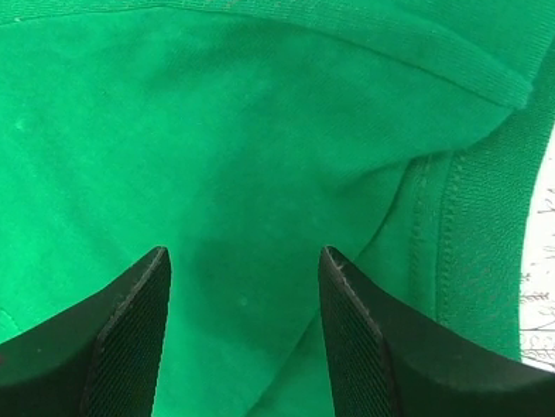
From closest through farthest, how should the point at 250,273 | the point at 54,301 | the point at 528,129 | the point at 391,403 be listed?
the point at 391,403 < the point at 528,129 < the point at 250,273 < the point at 54,301

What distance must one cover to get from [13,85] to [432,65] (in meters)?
0.122

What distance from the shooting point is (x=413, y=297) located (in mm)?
151

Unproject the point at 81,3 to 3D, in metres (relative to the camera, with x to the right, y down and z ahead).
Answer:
(-0.055, -0.057, 0.150)

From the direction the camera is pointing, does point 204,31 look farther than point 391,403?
Yes

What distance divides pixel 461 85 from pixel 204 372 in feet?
0.372

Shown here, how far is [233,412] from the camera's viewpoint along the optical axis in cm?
17.7

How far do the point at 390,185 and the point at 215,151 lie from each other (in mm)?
48

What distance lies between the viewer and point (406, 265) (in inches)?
5.87

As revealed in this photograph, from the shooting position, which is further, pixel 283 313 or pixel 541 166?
pixel 283 313

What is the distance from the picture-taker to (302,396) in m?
0.169

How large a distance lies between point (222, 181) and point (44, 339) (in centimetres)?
7.8

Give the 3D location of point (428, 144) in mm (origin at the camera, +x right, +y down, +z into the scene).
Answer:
(37, -16, 138)

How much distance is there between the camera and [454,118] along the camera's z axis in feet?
0.439

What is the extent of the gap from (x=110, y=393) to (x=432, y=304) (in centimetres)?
9.2

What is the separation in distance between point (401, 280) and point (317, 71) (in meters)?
0.059

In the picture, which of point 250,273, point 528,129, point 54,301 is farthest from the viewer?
point 54,301

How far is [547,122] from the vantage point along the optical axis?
13.1 centimetres

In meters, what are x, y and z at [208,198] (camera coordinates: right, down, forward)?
(-0.020, -0.003, 0.158)

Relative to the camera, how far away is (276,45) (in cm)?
14.0

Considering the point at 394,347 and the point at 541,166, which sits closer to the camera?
the point at 394,347

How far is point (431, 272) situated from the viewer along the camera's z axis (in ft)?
0.487

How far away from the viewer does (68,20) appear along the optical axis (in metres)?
0.152
